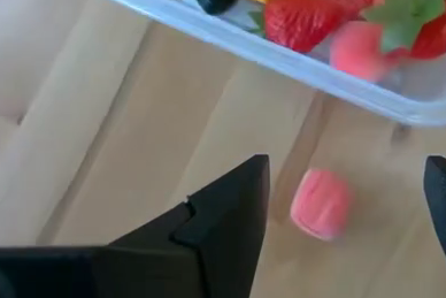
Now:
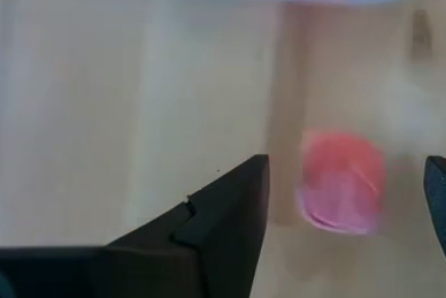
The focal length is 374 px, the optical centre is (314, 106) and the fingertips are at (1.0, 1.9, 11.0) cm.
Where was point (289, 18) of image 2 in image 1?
[319, 102]
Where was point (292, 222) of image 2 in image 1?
[285, 223]
